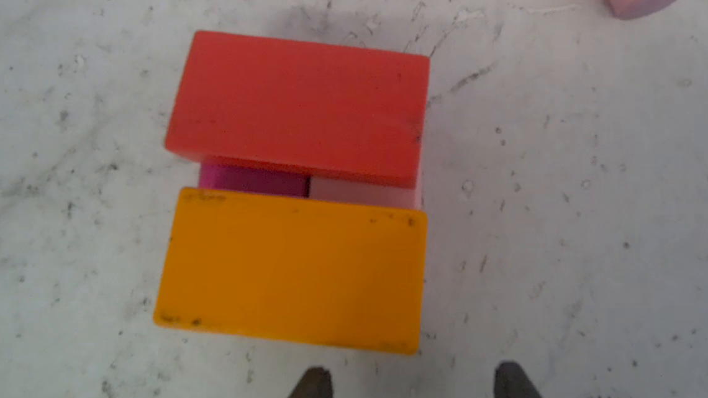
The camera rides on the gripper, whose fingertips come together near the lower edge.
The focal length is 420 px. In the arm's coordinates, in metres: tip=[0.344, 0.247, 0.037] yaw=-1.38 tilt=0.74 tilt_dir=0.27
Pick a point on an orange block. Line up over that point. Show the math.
Orange block: pixel (281, 269)
Where the gripper would land: (410, 366)
Gap right in the picture: about -0.027 m
Gap up in the picture: about 0.025 m
Picture right, in the arm's axes = (cos(yaw), sin(yaw)) = (cos(-1.38), sin(-1.38)) = (0.190, -0.982)
Picture up, in the arm's axes = (-sin(yaw), cos(yaw)) = (0.982, 0.190)
Move = gap right * picture right + gap up * picture up = -0.027 * (0.190, -0.982) + 0.025 * (0.982, 0.190) = (0.019, 0.031) m
New position = tip + move = (0.344, 0.247) + (0.019, 0.031) = (0.363, 0.278) m
Distance to move = sqrt(0.019^2 + 0.031^2) = 0.036 m
Lined up before moving (within 0.02 m)? 0.036 >= 0.02, so no
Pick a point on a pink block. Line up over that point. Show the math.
Pink block: pixel (219, 176)
Where the gripper would land: (410, 366)
Gap right in the picture: about -0.048 m
Gap up in the picture: about 0.047 m
Picture right, in the arm's axes = (cos(yaw), sin(yaw)) = (cos(-1.38), sin(-1.38)) = (0.190, -0.982)
Picture up, in the arm's axes = (-sin(yaw), cos(yaw)) = (0.982, 0.190)
Move = gap right * picture right + gap up * picture up = -0.048 * (0.190, -0.982) + 0.047 * (0.982, 0.190) = (0.037, 0.056) m
New position = tip + move = (0.344, 0.247) + (0.037, 0.056) = (0.381, 0.303) m
Distance to move = sqrt(0.037^2 + 0.056^2) = 0.067 m
Lined up before moving (within 0.02 m)? 0.067 >= 0.02, so no
